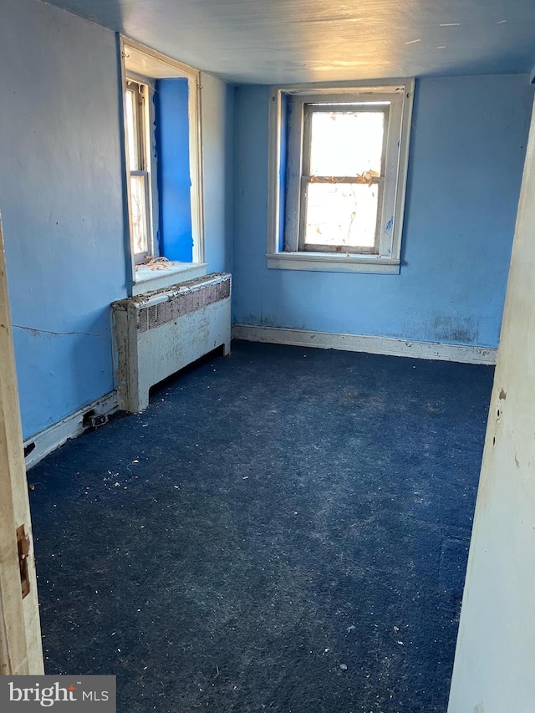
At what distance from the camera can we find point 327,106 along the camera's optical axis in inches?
181

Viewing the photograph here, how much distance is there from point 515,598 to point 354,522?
5.24 feet

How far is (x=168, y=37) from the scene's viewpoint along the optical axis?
3.12 meters

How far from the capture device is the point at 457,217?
4.38 meters

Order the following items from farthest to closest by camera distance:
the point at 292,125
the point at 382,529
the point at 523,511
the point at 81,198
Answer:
the point at 292,125
the point at 81,198
the point at 382,529
the point at 523,511

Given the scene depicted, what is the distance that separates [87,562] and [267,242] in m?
3.43

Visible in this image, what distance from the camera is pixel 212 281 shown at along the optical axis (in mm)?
4277

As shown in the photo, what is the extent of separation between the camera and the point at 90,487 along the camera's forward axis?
2.60 m

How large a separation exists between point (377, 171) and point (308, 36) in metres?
1.77

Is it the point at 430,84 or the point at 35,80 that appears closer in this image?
the point at 35,80

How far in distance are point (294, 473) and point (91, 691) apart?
1695 mm

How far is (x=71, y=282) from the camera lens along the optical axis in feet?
9.78

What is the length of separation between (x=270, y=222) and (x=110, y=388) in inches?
88.0

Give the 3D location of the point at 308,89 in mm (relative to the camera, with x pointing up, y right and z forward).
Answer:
(2190, 340, 4434)

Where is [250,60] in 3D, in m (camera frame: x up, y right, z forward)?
(2.02, -0.12, 3.69)

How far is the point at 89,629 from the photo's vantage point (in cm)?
177

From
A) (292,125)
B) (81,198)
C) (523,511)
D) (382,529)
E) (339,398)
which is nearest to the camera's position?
(523,511)

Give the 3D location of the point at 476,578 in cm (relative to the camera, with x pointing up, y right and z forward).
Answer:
(-44, 42, 108)

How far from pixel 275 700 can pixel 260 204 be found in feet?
13.3

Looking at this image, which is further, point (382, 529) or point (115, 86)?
point (115, 86)

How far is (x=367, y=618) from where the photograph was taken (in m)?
1.84

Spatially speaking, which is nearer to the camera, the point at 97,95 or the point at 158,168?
the point at 97,95

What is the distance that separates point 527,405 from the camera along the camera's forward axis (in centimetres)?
82
